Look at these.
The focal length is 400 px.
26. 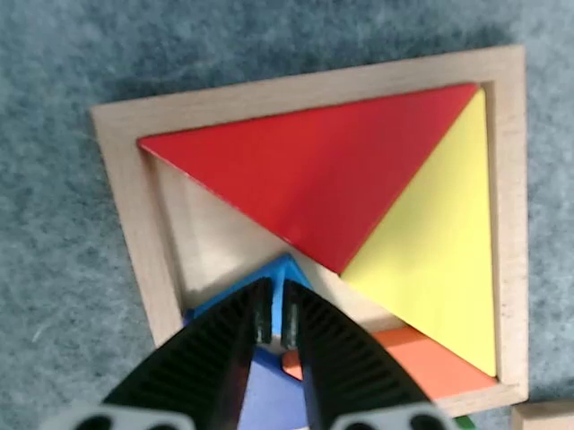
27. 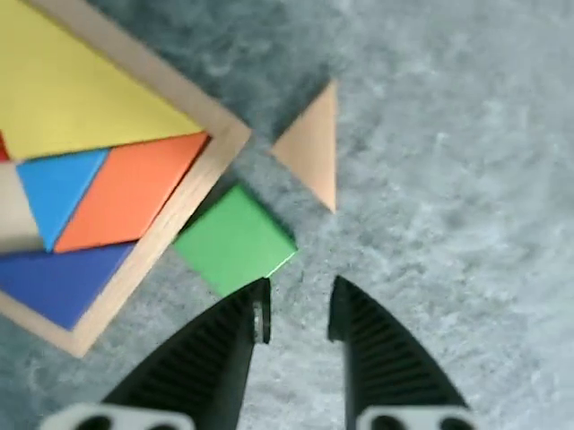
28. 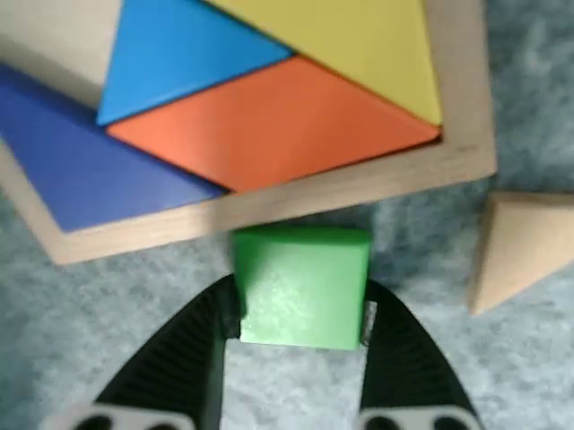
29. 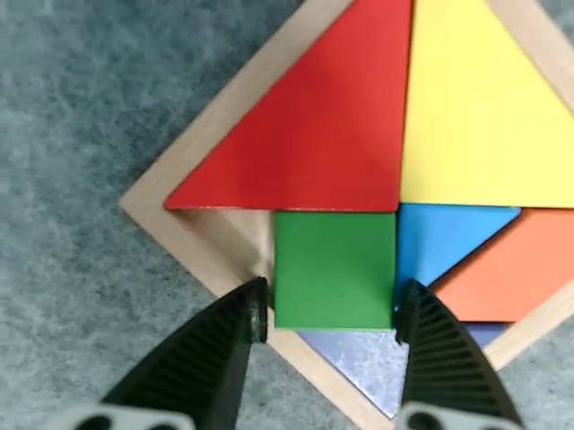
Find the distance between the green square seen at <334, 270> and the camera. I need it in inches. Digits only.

4.8

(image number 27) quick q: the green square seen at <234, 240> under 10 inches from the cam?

Yes.

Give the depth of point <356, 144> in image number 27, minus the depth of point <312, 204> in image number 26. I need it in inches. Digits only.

1.5

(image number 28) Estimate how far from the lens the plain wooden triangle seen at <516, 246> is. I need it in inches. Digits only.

3.9

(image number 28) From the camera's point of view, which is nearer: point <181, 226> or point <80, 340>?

point <181, 226>

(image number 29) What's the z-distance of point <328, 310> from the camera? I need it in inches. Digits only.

4.8

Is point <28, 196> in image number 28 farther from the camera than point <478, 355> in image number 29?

Yes.

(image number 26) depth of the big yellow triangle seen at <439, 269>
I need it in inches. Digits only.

5.0

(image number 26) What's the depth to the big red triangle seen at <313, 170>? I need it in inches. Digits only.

4.5

